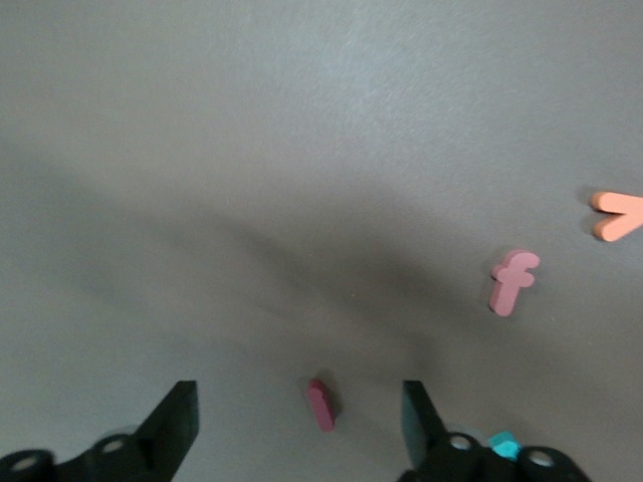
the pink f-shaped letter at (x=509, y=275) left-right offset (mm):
right: 98
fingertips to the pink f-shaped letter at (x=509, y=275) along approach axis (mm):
23
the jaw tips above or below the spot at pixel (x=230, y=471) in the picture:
above
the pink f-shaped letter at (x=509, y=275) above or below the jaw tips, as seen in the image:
above
